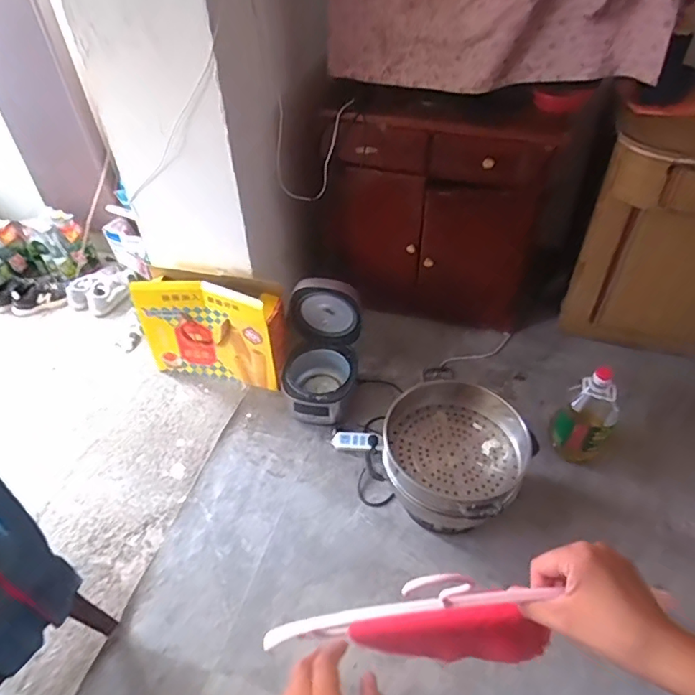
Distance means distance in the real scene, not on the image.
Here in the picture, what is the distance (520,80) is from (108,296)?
1669 millimetres

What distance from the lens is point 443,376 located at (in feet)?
4.89

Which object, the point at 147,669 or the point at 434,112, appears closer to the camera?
the point at 147,669

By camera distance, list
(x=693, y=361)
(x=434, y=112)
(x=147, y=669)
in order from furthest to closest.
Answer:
(x=693, y=361)
(x=434, y=112)
(x=147, y=669)

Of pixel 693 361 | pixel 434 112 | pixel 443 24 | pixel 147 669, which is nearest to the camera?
pixel 147 669

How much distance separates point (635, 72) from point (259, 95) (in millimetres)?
1061

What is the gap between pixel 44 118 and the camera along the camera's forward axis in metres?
1.94

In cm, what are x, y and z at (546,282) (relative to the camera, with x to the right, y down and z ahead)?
(74.1, -24.2, 194.8)

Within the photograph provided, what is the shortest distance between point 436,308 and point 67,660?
60.02 inches

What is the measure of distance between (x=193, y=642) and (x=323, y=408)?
714mm

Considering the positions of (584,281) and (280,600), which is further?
(584,281)

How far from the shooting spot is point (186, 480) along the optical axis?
5.288ft

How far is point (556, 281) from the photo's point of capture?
1.95 m

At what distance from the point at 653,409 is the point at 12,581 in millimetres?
1947

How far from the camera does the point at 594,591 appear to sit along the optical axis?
393 millimetres

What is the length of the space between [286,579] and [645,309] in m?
1.46

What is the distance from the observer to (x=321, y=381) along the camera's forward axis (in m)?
1.80

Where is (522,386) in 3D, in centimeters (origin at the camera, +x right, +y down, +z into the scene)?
(61.6, 13.8, 184.7)

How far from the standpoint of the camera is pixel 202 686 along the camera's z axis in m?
1.21

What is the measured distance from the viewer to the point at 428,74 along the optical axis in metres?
1.53

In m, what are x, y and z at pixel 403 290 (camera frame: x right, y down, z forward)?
(0.207, -0.209, 1.920)

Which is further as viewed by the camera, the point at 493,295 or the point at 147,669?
the point at 493,295

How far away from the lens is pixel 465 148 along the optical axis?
1623 millimetres
